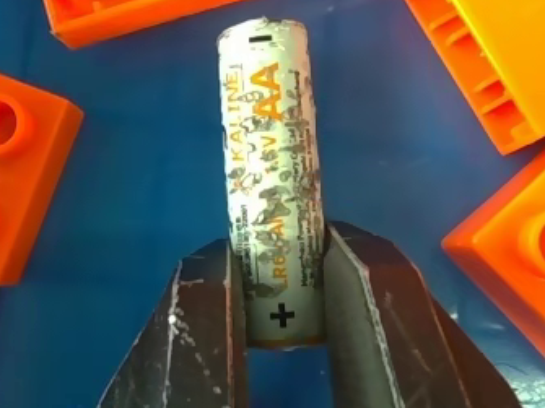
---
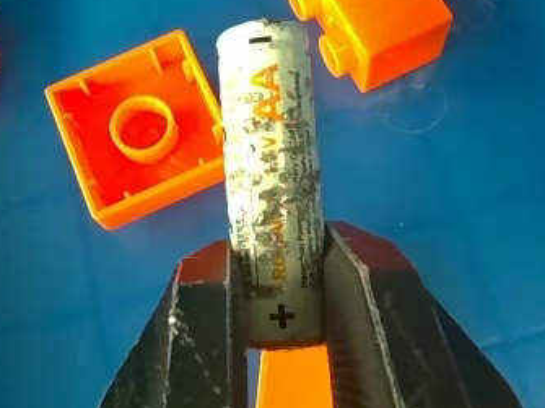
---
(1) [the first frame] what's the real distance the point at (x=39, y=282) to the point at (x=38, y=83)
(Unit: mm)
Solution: Around 33 millimetres.
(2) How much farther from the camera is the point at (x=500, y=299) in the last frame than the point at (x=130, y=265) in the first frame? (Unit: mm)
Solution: 21 millimetres.
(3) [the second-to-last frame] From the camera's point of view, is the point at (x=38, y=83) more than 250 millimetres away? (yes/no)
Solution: No.
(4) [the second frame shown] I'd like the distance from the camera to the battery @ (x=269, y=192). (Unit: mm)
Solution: Around 94 millimetres.
